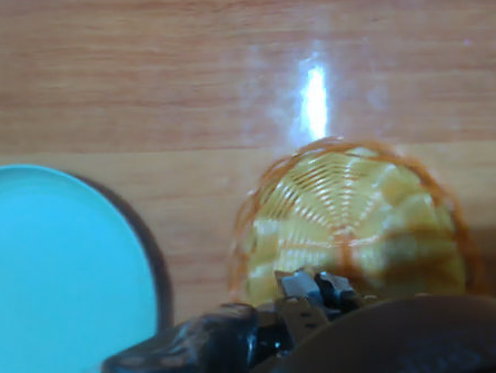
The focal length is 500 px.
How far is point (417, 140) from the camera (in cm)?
32.4
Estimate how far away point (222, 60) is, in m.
0.353
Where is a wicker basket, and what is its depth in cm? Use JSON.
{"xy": [348, 213], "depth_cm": 32.6}
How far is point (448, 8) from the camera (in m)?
0.319
